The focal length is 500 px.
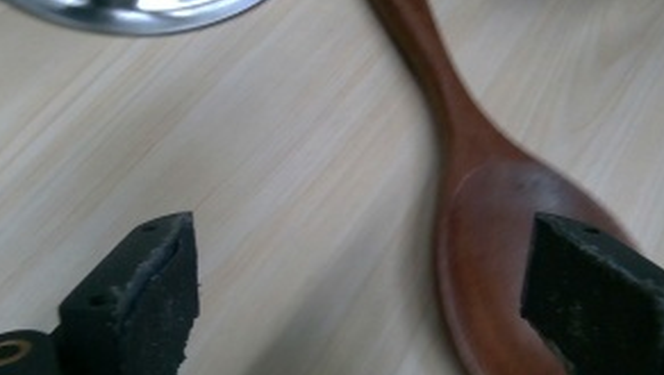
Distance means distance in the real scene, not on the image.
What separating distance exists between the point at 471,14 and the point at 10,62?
18.1 cm

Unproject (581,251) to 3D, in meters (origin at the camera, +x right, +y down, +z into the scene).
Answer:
(0.043, 0.011, 0.085)

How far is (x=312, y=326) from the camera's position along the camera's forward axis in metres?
0.151

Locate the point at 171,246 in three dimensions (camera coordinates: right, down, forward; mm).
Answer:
(-29, 11, 87)

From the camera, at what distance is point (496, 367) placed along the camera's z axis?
0.491 feet

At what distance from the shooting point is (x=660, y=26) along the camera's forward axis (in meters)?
0.240

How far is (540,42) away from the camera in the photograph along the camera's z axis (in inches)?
8.70

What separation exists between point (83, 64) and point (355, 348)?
0.443ft

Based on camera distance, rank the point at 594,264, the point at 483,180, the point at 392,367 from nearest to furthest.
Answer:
the point at 594,264 < the point at 392,367 < the point at 483,180

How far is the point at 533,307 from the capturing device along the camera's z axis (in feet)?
0.320

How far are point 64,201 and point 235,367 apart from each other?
2.93 inches

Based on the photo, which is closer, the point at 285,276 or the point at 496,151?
the point at 285,276

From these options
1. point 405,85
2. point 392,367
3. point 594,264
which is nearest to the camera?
point 594,264

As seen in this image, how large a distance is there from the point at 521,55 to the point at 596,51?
3.8 cm

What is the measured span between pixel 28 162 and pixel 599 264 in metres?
0.160

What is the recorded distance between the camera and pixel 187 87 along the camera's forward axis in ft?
0.582

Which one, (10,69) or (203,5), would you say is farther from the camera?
(203,5)

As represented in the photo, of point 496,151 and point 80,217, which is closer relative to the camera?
point 80,217

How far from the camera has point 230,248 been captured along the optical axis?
0.512 feet

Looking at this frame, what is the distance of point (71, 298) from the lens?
67mm

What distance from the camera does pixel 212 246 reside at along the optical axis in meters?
0.155

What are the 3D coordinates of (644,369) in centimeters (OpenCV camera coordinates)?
(4.4, 2.6, 7.0)

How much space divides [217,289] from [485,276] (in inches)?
3.41
